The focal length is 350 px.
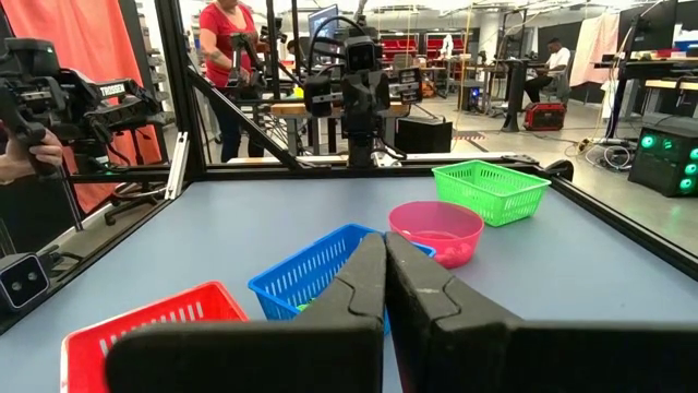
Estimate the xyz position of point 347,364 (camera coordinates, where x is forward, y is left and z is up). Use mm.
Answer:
(35, 0, -17)

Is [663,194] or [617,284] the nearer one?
[617,284]

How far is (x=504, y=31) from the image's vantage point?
3.680 m

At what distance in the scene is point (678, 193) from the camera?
2.661 m

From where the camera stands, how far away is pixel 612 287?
37.9cm

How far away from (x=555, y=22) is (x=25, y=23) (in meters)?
4.411

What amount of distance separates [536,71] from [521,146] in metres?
1.058

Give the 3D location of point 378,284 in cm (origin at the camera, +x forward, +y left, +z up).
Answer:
(7.3, -0.7, -1.8)

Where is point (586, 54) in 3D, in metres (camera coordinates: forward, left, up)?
(3.543, -2.422, 1.435)

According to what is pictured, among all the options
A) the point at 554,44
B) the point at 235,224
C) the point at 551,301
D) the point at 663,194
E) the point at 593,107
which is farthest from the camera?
the point at 593,107

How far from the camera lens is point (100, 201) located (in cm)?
297.3

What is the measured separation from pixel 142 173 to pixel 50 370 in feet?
1.829

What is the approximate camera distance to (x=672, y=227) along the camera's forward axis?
2.216 metres

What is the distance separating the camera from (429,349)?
64mm

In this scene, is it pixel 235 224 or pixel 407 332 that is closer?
pixel 407 332

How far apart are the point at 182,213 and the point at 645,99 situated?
170.07 inches

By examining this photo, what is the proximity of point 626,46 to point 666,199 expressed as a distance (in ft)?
4.881

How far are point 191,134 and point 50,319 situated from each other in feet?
1.460

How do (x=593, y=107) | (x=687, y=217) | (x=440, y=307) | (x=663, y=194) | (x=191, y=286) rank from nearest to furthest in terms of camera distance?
(x=440, y=307) → (x=191, y=286) → (x=687, y=217) → (x=663, y=194) → (x=593, y=107)

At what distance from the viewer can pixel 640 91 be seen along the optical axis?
3.537 metres

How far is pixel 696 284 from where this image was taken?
0.379 metres

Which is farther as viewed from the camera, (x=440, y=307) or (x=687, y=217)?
(x=687, y=217)

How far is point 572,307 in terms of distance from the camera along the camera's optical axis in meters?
0.351
